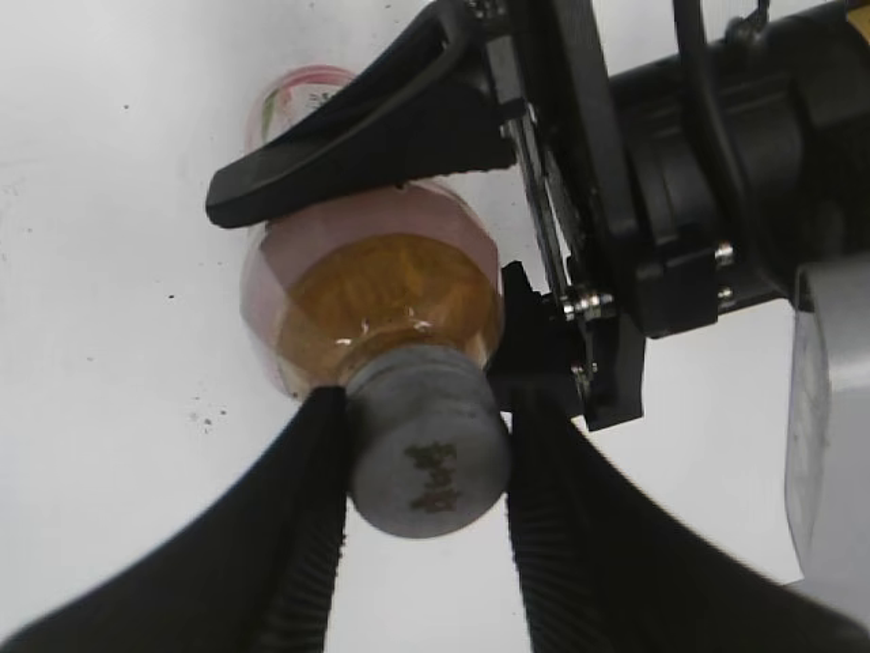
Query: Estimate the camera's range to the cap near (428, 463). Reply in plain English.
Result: The range from the camera to the cap near (428, 463) is 108 mm.
